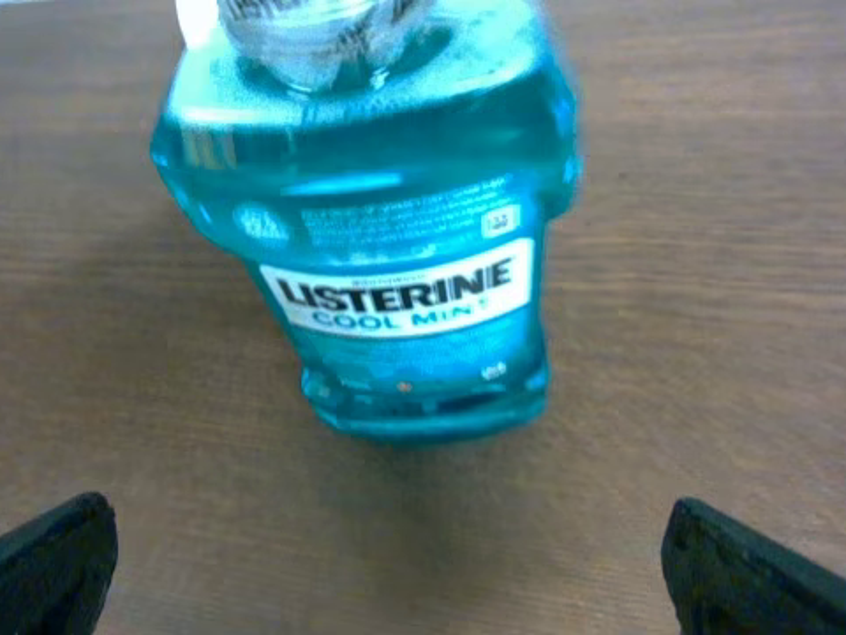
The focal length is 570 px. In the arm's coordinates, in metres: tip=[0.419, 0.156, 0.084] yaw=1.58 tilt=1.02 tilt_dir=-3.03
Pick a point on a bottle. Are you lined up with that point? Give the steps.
Bottle: at (367, 159)
Going straight down, the gripper lands at: (437, 599)
Error right in the image: about 0.002 m
Error up in the image: about 0.046 m
Image right, in the arm's axes = (cos(yaw), sin(yaw)) = (cos(1.58), sin(1.58)) = (-0.009, 1.000)
Image up, in the arm's axes = (-sin(yaw), cos(yaw)) = (-1.000, -0.009)
Move = error right * image right + error up * image up = 0.002 * (-0.009, 1.000) + 0.046 * (-1.000, -0.009) = (-0.046, 0.002) m
Target = tip + move = (0.419, 0.156) + (-0.046, 0.002) = (0.373, 0.158) m
Length of the move = sqrt((-0.046)^2 + 0.002^2) = 0.046 m
Lined up (within 0.02 m)? 0.046 >= 0.02, so no
